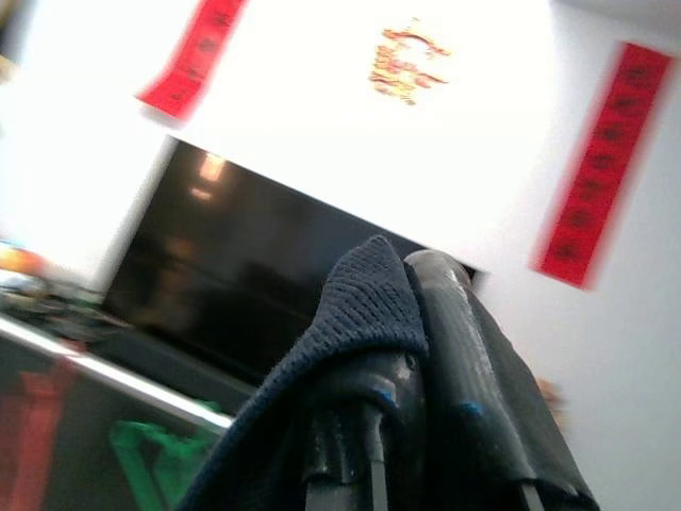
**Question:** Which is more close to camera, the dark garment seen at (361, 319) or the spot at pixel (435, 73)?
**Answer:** The dark garment seen at (361, 319)

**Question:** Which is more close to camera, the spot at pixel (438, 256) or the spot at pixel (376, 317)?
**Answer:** The spot at pixel (376, 317)

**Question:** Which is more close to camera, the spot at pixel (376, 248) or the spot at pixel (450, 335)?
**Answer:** The spot at pixel (450, 335)

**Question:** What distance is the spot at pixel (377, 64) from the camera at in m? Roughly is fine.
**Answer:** 1.39 meters

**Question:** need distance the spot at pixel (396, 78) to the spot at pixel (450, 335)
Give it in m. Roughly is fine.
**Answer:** 1.44 meters

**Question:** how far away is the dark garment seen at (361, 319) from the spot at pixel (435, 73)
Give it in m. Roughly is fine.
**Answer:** 1.46 meters

